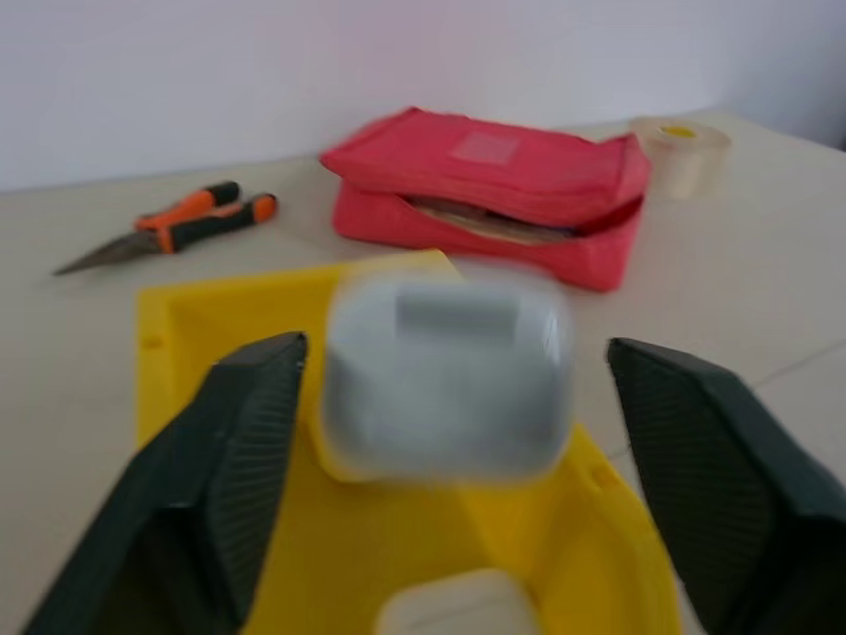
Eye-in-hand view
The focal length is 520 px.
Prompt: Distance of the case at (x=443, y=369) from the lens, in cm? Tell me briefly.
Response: From where the picture was taken, the case at (x=443, y=369) is about 9.3 cm away.

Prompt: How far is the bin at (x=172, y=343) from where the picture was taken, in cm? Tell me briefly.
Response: The distance between the lens and the bin at (x=172, y=343) is 20.2 cm.

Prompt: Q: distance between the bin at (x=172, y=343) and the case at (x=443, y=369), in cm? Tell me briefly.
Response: A string stretched from the bin at (x=172, y=343) to the case at (x=443, y=369) would measure 14.9 cm.

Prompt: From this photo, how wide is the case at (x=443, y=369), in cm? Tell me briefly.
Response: The physical width of the case at (x=443, y=369) comes out to 4.5 cm.

